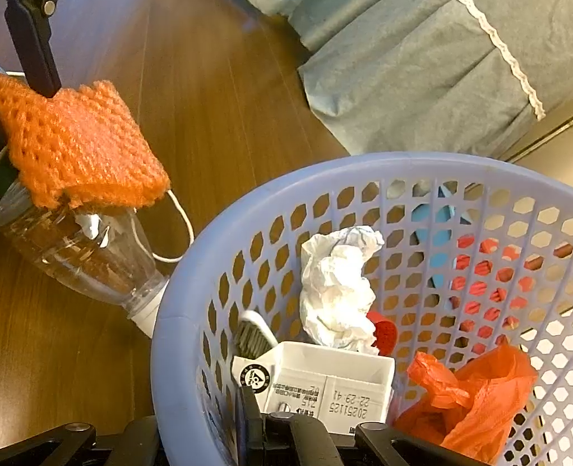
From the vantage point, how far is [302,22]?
2.508ft

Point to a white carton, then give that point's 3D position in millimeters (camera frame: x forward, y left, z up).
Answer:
(324, 385), at (128, -13, -48)

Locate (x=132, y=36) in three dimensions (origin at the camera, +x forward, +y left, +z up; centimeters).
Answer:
(42.4, 16.6, 23.4)

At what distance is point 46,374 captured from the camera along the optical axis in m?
0.172

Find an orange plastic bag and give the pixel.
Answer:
[470,397]

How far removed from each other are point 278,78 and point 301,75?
70 mm

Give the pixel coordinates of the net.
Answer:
(83, 144)

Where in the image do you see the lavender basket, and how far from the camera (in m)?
[392,164], 0.182 m

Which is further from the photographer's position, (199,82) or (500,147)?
(500,147)

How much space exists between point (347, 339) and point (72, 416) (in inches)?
5.38

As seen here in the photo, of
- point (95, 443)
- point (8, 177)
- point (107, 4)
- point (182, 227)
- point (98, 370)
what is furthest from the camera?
point (107, 4)

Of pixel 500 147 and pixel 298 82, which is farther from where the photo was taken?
pixel 298 82

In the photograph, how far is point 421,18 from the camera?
58.4 cm

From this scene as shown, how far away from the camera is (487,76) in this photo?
575 mm

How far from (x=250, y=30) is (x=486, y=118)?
0.461 metres

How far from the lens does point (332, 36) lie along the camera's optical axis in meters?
0.697

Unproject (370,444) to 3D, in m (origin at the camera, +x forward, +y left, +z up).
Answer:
(0.075, -0.018, -0.041)

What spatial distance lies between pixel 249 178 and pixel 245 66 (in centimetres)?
27.9

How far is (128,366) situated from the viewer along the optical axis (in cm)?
21.1

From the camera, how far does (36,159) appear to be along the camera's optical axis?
0.482 ft

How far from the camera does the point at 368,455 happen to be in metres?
0.074
